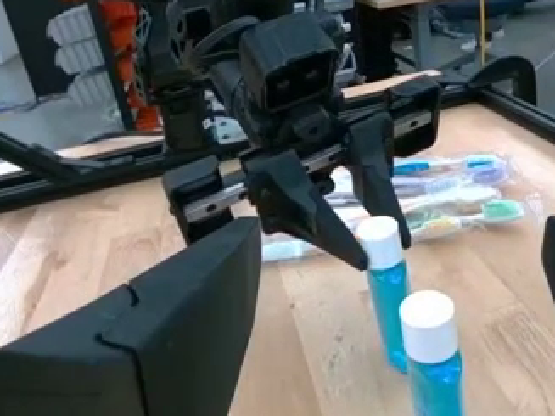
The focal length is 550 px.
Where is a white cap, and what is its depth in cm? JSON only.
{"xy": [426, 309], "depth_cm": 22.6}
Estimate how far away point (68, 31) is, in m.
2.481
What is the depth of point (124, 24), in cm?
254.1
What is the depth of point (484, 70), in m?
0.717
